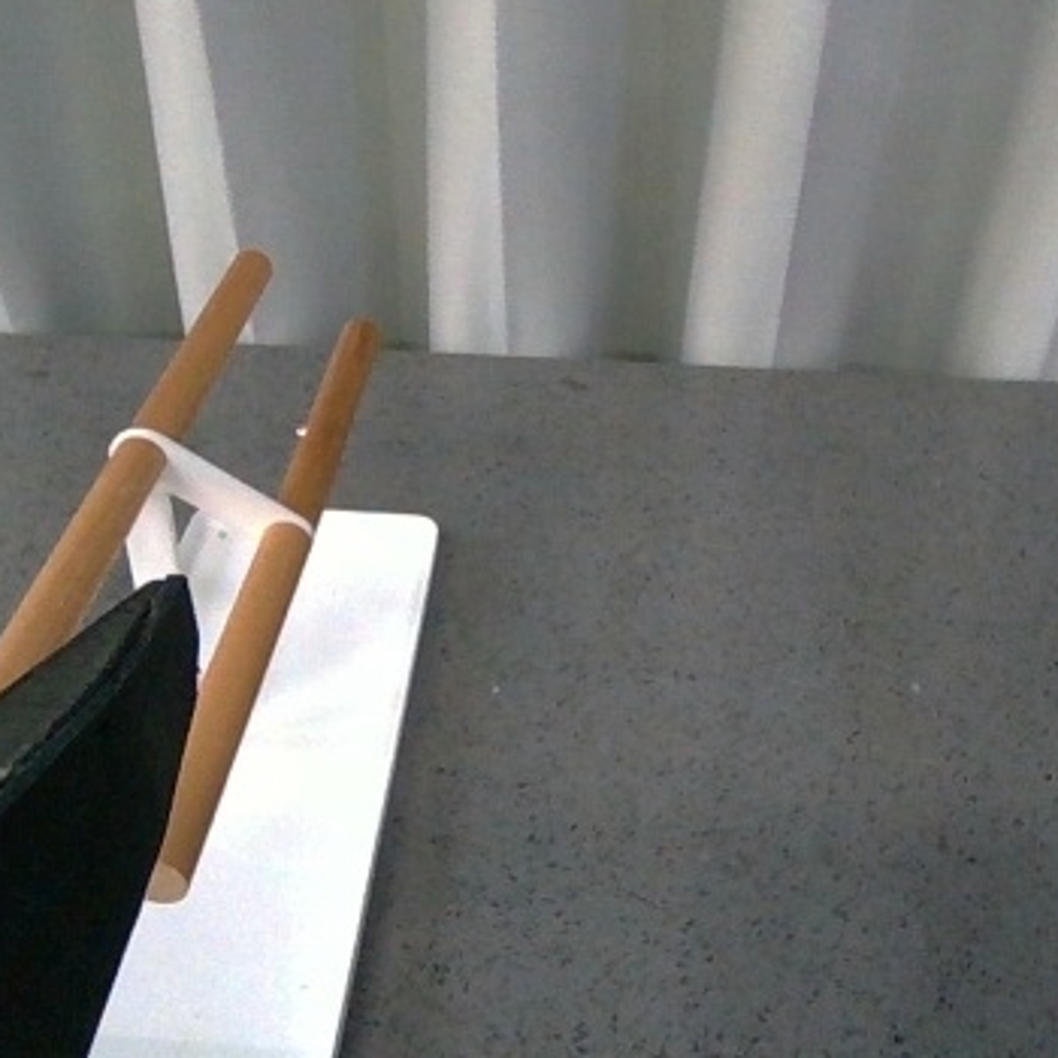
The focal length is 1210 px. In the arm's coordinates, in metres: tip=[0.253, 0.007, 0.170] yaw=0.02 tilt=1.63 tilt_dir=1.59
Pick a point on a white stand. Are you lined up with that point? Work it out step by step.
White stand: pixel (234, 986)
Spot straight below the gripper: below the picture
Gap right in the picture ≈ -0.102 m
Gap up in the picture ≈ 0.158 m
Picture right, in the arm's axes = (cos(yaw), sin(yaw)) = (cos(0.02), sin(0.02)) = (1.000, 0.020)
Picture up, in the arm's axes = (-sin(yaw), cos(yaw)) = (-0.020, 1.000)
Move = gap right × picture right + gap up × picture up = -0.102 × (1.000, 0.020) + 0.158 × (-0.020, 1.000) = (-0.105, 0.156) m
Target = tip + move = (0.253, 0.007) + (-0.105, 0.156) = (0.148, 0.163) m
Distance to move = √((-0.105)² + 0.156²) = 0.188 m
Lined up (within 0.02 m)? 0.188 ≥ 0.02, so no
